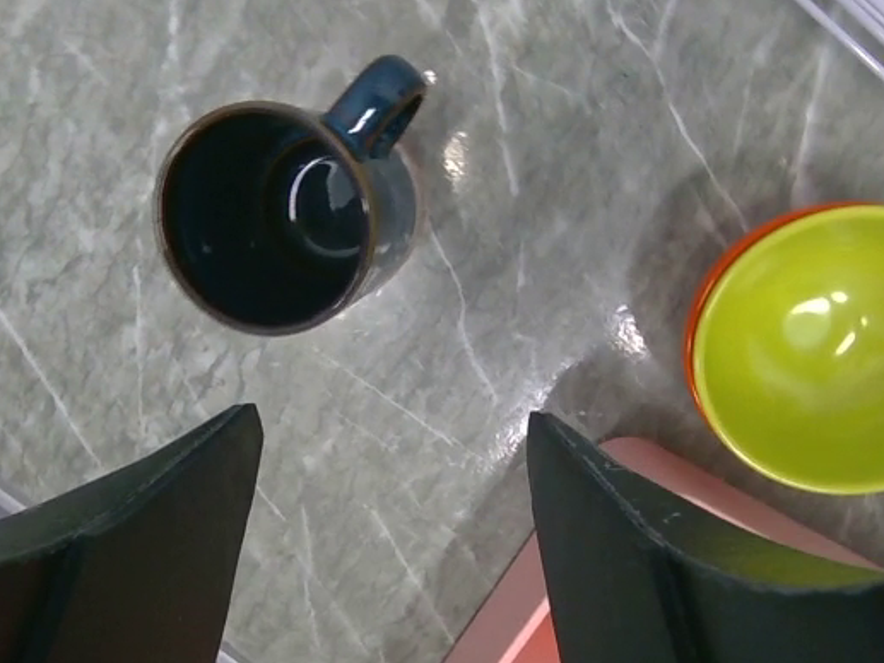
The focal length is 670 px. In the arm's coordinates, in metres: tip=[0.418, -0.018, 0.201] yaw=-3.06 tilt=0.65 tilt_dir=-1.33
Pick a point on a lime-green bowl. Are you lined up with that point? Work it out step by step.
Lime-green bowl: pixel (828, 359)
Going straight down, the gripper lands at: (455, 290)
Offset right in the image ≈ 0.165 m
Offset up in the image ≈ -0.021 m
Image right, in the arm's axes = (cos(yaw), sin(yaw)) = (cos(-3.06), sin(-3.06)) = (-0.997, -0.082)
Image up, in the arm's axes = (-sin(yaw), cos(yaw)) = (0.082, -0.997)
Move = offset right × image right + offset up × image up = 0.165 × (-0.997, -0.082) + (-0.021) × (0.082, -0.997) = (-0.166, 0.007) m
Goal = tip + move = (0.418, -0.018) + (-0.166, 0.007) = (0.252, -0.011) m
Distance to move = √((-0.166)² + 0.007²) = 0.166 m
Lined up (within 0.02 m)? 0.166 ≥ 0.02, so no
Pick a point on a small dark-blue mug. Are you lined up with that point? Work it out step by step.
Small dark-blue mug: pixel (289, 212)
Going straight down, the gripper lands at: (455, 290)
Offset right in the image ≈ -0.062 m
Offset up in the image ≈ 0.039 m
Image right, in the arm's axes = (cos(yaw), sin(yaw)) = (cos(-3.06), sin(-3.06)) = (-0.997, -0.082)
Image up, in the arm's axes = (-sin(yaw), cos(yaw)) = (0.082, -0.997)
Move = offset right × image right + offset up × image up = -0.062 × (-0.997, -0.082) + 0.039 × (0.082, -0.997) = (0.065, -0.034) m
Goal = tip + move = (0.418, -0.018) + (0.065, -0.034) = (0.483, -0.052) m
Distance to move = √(0.065² + (-0.034)²) = 0.073 m
Lined up (within 0.02 m)? 0.073 ≥ 0.02, so no
